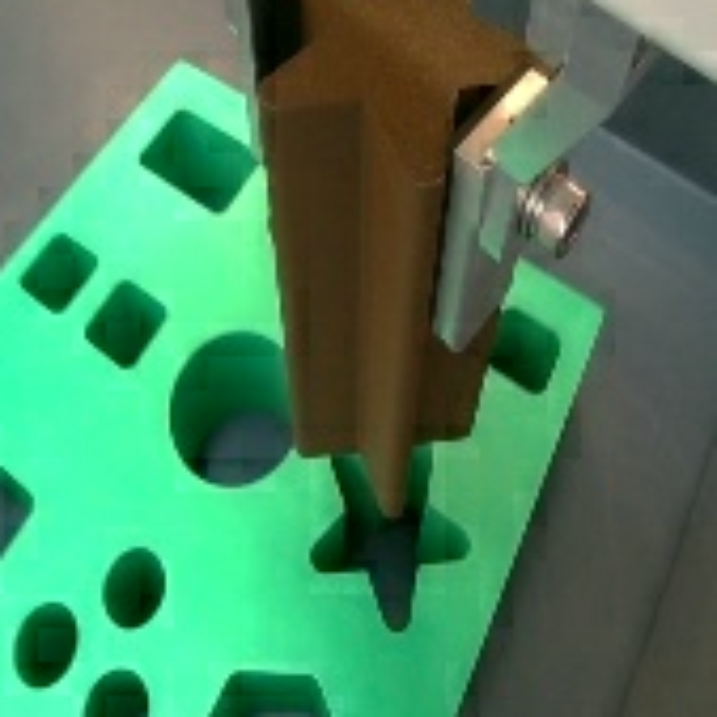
Operator: Compute the depth of the point at x=473, y=129 in camera coordinates. No need to be exact.
Robot: About 4 inches
Operator: Compute the depth of the point at x=188, y=133 in camera coordinates. No need to be exact.
Robot: About 13 inches
Operator: Compute the depth of the point at x=19, y=515 in camera coordinates. No need to be exact.
Robot: About 11 inches
Operator: Compute the depth of the point at x=553, y=600 in camera coordinates. No need to be exact.
Robot: About 11 inches
Operator: Compute the depth of the point at x=294, y=481 in camera coordinates. No need to be exact.
Robot: About 10 inches
Operator: Compute the depth of the point at x=515, y=150 in camera coordinates. No need to be exact.
Robot: About 4 inches
Operator: Is the point at x=269, y=434 more distant from the camera than 20 inches? Answer yes or no.
Robot: No
